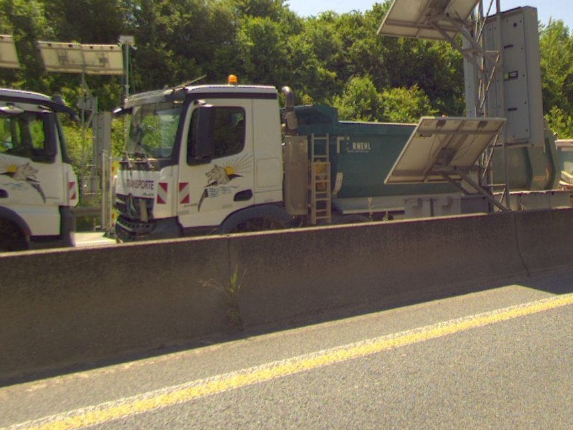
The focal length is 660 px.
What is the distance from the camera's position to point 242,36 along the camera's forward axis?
38.5 m

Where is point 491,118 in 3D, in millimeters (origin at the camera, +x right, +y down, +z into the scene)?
(2868, -1282, 8923)

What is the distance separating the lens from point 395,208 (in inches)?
447

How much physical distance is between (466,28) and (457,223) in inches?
135

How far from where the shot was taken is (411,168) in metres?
9.63

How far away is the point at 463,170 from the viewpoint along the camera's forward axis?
9.74 meters

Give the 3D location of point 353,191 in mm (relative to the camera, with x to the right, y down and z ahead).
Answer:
(1150, -387, 11203)

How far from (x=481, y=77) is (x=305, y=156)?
10.9 ft

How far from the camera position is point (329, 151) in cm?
1069

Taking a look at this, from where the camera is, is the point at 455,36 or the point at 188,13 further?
the point at 188,13

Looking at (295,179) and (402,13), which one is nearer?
(402,13)

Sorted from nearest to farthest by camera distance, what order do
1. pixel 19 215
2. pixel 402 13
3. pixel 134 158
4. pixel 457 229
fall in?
pixel 457 229, pixel 402 13, pixel 134 158, pixel 19 215

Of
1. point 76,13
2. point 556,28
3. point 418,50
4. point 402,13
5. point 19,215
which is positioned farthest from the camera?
point 556,28

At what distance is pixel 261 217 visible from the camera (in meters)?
10.8

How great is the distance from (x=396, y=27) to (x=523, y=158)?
5.13 metres

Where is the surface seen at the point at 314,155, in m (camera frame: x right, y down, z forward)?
(0.46, -0.91, 10.49)

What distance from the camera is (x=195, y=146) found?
31.1 feet

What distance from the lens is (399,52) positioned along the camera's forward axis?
40834mm

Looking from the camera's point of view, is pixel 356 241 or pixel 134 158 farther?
pixel 134 158

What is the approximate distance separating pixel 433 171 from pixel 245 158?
2817mm

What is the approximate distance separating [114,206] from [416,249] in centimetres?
576

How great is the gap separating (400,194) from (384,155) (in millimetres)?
871

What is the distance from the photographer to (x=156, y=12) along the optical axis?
119 ft
